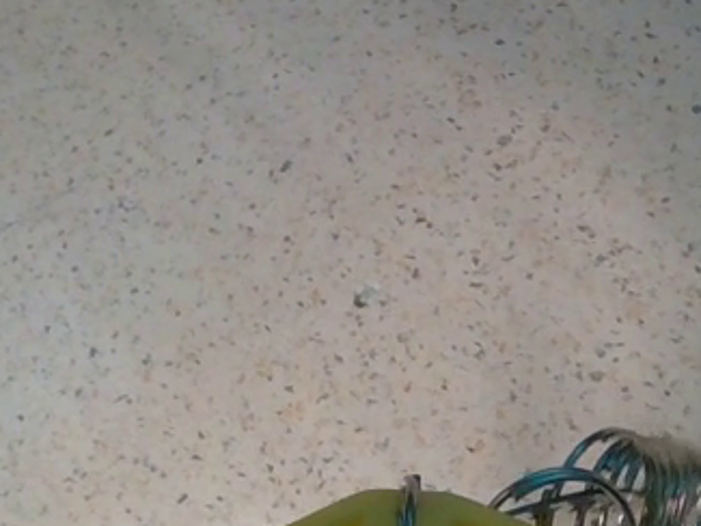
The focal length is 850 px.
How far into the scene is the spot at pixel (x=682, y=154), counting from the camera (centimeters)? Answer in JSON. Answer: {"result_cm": 25.6}
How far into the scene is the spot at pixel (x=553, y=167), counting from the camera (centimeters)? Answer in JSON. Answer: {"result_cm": 27.3}
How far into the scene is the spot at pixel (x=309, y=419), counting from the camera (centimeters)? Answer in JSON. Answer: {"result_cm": 28.6}
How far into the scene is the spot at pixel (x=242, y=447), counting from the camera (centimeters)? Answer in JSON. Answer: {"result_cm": 29.4}
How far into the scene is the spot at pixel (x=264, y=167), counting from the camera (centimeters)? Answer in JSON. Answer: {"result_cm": 32.6}
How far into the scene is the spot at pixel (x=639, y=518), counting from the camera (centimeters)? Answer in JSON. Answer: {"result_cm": 22.7}
